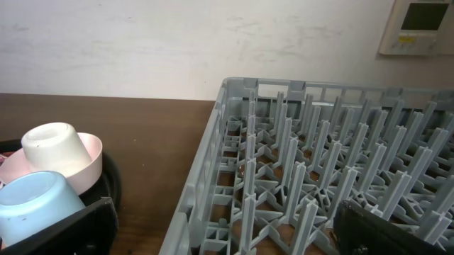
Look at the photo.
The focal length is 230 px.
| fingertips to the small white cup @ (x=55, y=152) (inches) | 11.4 |
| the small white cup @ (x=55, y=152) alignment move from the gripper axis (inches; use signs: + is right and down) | -8.5, 3.1 |
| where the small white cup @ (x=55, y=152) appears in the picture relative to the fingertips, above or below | above |
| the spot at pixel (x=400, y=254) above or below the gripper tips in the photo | below |
